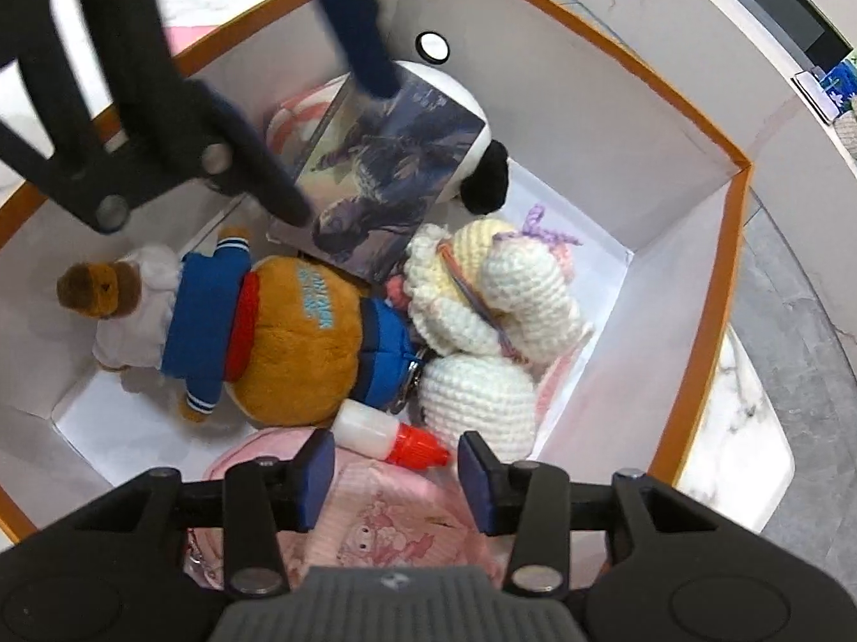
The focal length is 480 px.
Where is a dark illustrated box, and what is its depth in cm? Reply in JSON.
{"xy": [387, 174], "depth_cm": 19.3}
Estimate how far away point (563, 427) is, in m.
0.234
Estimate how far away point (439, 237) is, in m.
0.213
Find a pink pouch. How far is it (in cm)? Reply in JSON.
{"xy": [394, 525], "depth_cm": 18.2}
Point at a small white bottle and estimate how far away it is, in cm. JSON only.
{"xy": [387, 436], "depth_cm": 18.8}
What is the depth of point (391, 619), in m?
0.049
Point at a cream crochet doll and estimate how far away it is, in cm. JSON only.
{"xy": [509, 289], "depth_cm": 18.5}
